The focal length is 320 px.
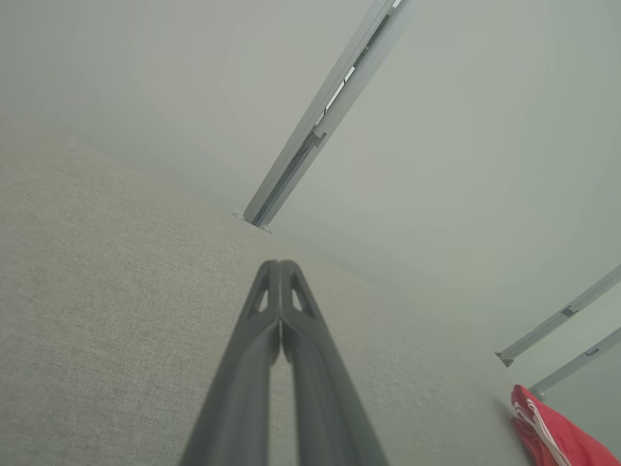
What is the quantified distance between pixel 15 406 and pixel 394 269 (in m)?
0.88

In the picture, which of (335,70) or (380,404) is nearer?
(380,404)

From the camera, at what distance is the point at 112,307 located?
215 millimetres

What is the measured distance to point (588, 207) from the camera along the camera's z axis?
0.90 metres

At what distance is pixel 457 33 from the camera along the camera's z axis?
649 millimetres

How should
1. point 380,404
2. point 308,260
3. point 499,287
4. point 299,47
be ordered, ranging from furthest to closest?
point 499,287 > point 299,47 > point 308,260 > point 380,404

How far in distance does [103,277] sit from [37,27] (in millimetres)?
613

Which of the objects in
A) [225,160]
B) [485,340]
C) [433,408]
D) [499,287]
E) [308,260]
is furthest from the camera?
[485,340]

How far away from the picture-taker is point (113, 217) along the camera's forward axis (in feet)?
0.96

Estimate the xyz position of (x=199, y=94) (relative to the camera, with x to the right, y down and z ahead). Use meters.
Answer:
(-0.223, -0.280, 0.629)

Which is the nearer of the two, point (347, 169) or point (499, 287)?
point (347, 169)

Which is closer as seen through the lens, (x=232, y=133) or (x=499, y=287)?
(x=232, y=133)

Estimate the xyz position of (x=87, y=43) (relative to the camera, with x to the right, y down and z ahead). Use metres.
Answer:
(-0.417, -0.356, 0.557)

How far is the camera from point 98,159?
0.37 meters

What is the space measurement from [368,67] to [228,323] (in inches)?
23.54

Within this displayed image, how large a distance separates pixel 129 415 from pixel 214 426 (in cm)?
16.5

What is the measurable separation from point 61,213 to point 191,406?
0.20 metres

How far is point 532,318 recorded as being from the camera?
3.605ft

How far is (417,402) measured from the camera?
1.135 ft

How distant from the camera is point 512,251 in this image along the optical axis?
0.94 meters

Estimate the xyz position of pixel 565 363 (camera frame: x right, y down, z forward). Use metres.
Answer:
(0.838, 0.429, 1.050)

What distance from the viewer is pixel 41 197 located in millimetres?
258

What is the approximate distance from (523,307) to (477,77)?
0.76 metres
